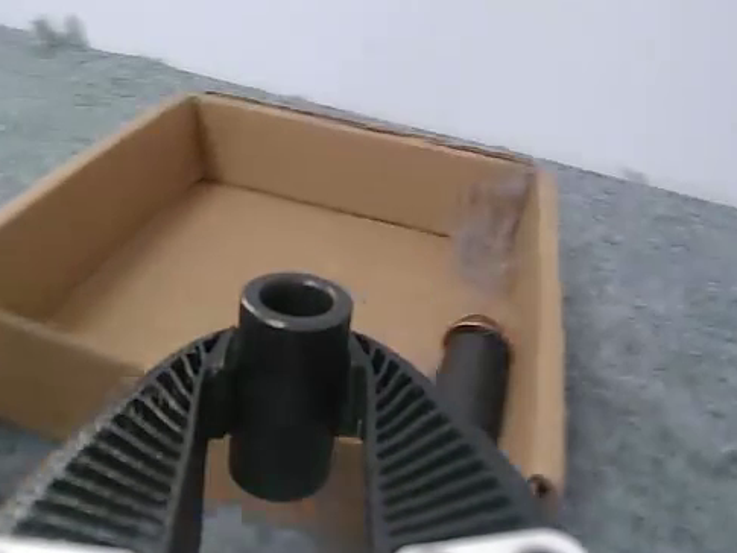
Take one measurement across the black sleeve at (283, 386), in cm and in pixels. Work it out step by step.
Real size ≈ 2.1 cm
Opposite edges: (229, 385), (349, 388)
Size in pixels = √((349 − 229)² + (388 − 385)²) = 120 px
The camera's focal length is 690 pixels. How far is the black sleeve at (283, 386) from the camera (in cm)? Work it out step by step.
Distance = focal length × real size / size in pixels = 690 × 2.1 / 120 = 12.1 cm
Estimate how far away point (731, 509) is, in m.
0.214
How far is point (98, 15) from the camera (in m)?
0.467
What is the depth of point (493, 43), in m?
0.384
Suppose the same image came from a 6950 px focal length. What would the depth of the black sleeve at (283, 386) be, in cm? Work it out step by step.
Distance = focal length × real size / size in pixels = 6950 × 2.1 / 120 = 121.6 cm
